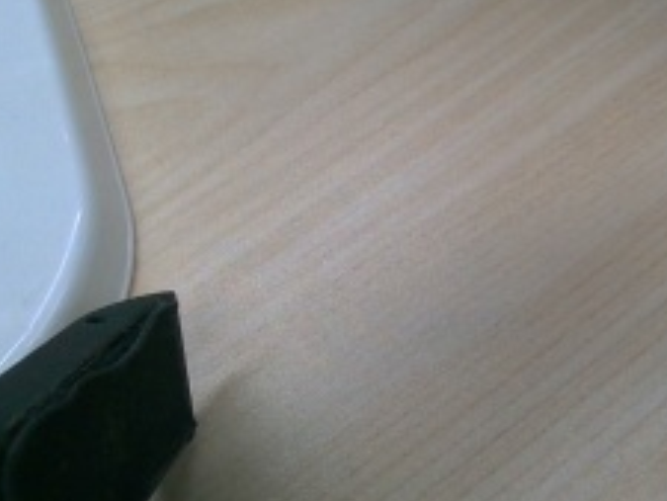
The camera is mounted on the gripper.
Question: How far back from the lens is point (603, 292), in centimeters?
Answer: About 10.5 centimetres.

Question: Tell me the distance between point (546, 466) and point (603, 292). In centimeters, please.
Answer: About 3.2 centimetres.

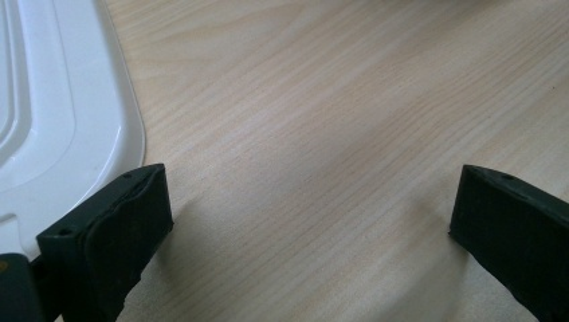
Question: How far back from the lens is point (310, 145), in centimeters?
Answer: About 11.4 centimetres.

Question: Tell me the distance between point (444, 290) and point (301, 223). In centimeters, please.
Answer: About 5.0 centimetres.

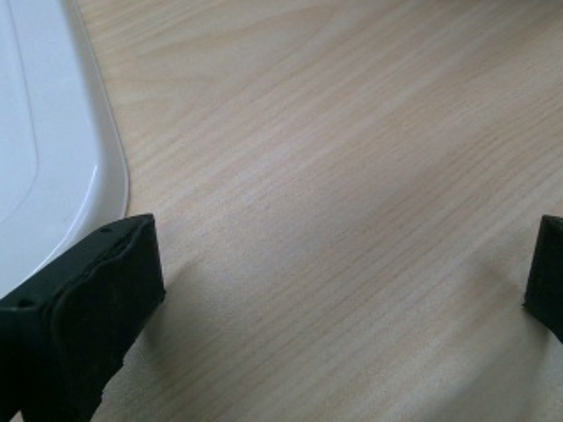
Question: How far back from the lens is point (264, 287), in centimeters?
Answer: About 10.3 centimetres.

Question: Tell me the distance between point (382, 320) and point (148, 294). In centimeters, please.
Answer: About 5.7 centimetres.

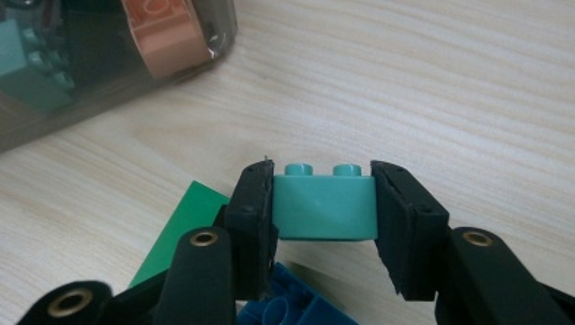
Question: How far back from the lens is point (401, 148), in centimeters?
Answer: About 16.2 centimetres.

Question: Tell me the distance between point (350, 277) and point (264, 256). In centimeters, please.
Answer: About 8.0 centimetres.

